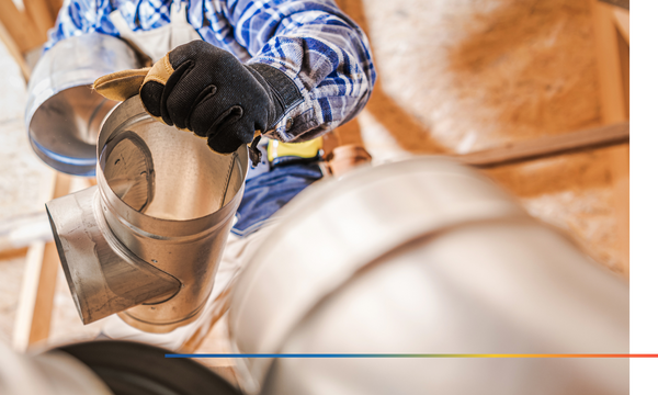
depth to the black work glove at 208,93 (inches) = 16
